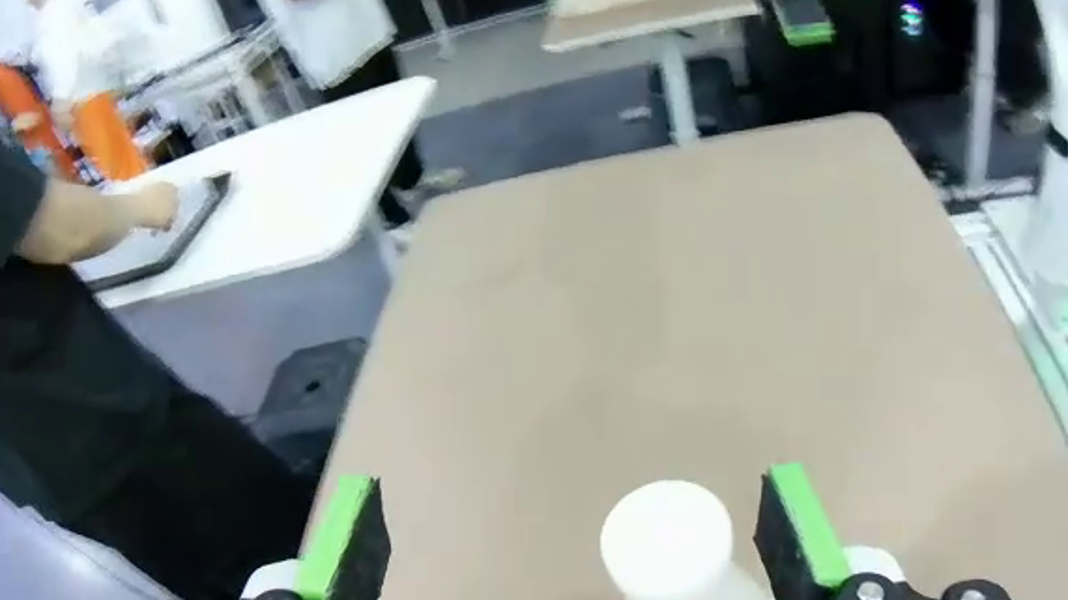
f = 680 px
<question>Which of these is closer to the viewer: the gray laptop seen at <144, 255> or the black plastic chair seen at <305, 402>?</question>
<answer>The gray laptop</answer>
